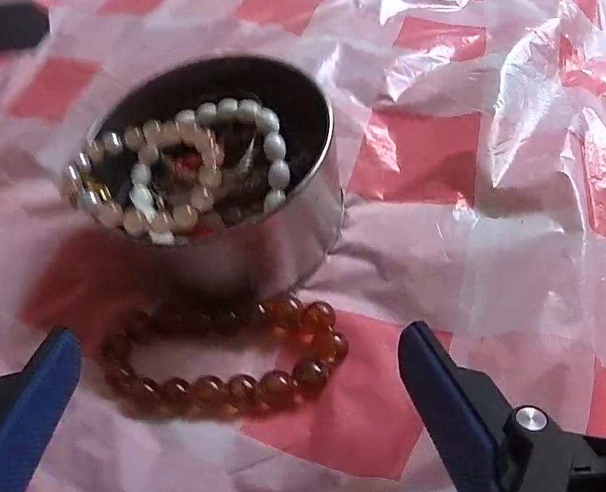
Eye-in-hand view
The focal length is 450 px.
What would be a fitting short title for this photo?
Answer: Beaded Bracelets and a Metal Tin
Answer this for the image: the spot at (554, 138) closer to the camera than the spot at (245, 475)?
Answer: No.
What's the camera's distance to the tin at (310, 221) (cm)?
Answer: 14.8 centimetres.
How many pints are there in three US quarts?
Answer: There are six pints in three US quarts.
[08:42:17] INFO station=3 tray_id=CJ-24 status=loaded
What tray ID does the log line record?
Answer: The tray ID recorded is CJ-24.
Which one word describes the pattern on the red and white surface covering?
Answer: Checkered
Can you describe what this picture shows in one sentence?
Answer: A round metal container holding pale beaded jewelry sits on a red and white covering, with a string of amber-brown beads lying in front of it and gripper jaws at the edges.
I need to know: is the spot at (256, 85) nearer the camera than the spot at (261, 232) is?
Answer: No.
